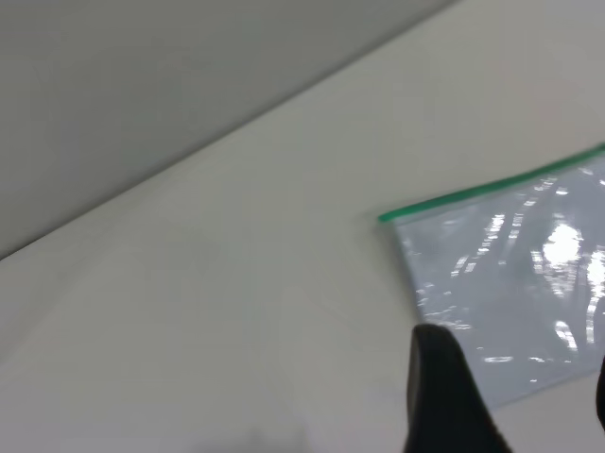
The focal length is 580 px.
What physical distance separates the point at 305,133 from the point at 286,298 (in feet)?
0.65

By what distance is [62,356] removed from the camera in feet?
1.99

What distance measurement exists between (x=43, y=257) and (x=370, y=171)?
37.6 centimetres

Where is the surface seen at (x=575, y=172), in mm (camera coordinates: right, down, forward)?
(292, -67, 641)

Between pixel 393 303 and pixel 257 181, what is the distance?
0.21 m

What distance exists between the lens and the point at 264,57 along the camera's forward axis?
0.57m

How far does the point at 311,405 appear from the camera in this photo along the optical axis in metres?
0.60

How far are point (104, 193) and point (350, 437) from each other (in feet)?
1.19

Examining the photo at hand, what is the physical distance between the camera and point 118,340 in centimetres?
61.5

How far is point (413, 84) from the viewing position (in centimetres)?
70.5

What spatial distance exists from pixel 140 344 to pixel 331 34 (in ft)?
1.25

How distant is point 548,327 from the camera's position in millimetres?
627

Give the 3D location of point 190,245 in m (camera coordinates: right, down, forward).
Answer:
(-0.133, 0.014, 0.649)

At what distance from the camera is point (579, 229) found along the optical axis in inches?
24.82

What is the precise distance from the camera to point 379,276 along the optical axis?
2.123 ft

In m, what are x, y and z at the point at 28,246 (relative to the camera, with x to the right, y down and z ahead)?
(-0.308, 0.015, 0.643)

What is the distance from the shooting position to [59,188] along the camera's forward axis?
57.2cm

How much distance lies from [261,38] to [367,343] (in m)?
0.33
